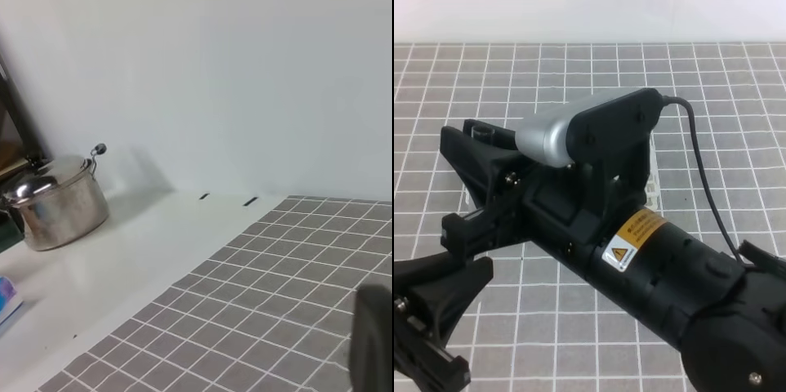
### Straight-line distance, pixel <345, 224> to pixel <362, 17> in mm?
about 285 mm

### Straight-line distance, pixel <182, 364> to the smooth white counter at <123, 268> in mm?
about 361 mm

### Straight-line distance, the polished steel pot at <54, 202> to pixel <114, 78> in mm?
about 294 mm

